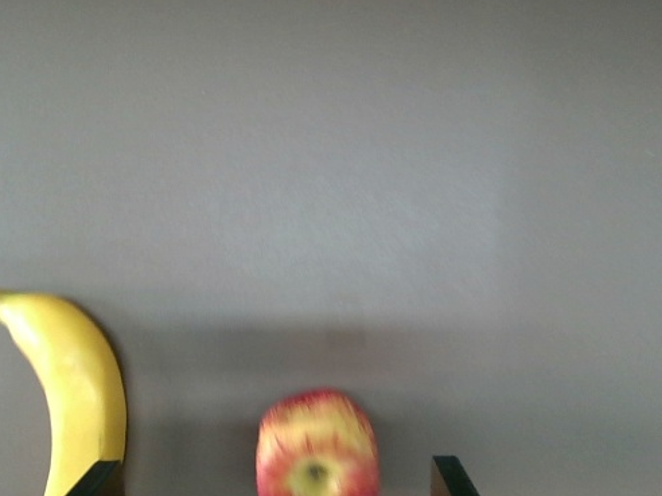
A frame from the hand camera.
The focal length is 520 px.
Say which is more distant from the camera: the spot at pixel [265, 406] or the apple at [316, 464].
The spot at pixel [265, 406].
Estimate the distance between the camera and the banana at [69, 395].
27.9 cm.
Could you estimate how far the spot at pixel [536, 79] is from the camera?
32.0 cm.
